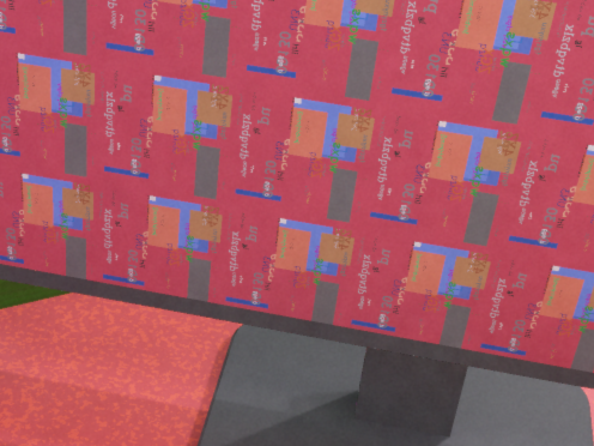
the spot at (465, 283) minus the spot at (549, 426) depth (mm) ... -87
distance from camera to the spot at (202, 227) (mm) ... 572
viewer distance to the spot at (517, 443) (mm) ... 638
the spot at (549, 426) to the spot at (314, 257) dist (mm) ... 189
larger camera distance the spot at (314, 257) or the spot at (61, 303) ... spot at (61, 303)
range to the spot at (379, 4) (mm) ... 494
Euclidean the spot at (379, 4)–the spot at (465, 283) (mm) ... 154
